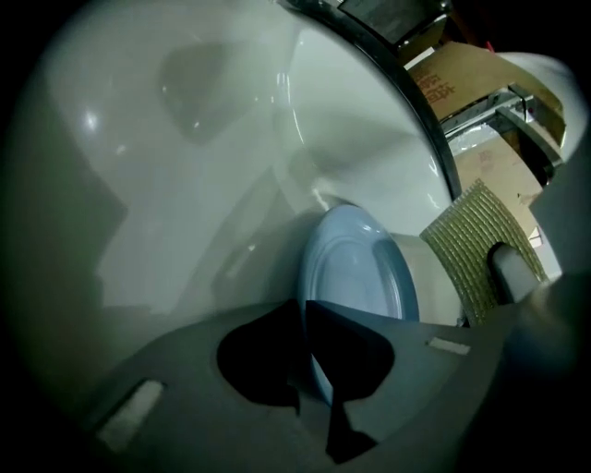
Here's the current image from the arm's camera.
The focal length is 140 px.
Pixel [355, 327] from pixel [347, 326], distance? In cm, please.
0.5 cm
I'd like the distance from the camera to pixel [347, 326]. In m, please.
0.062 m
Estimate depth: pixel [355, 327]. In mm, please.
59 mm
